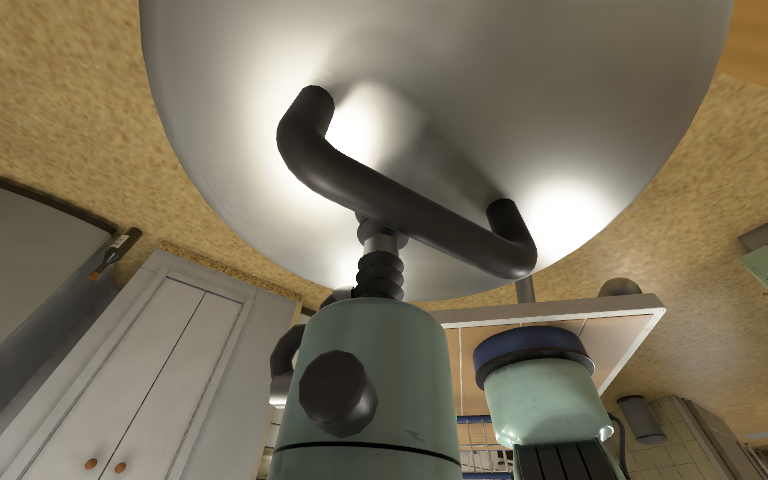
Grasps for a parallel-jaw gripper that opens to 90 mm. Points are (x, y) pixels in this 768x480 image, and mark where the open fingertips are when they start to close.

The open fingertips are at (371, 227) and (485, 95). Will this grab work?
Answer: Yes

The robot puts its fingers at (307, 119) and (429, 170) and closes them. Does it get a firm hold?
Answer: No

